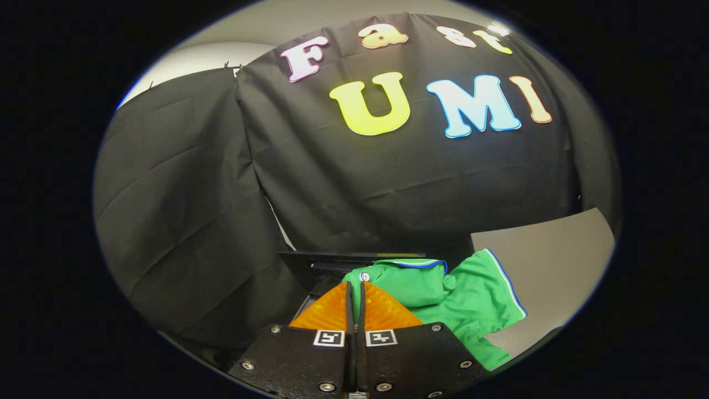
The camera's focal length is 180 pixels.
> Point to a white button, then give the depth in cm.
<365, 276>, 15.0 cm
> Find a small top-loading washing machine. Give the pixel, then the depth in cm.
no small top-loading washing machine visible
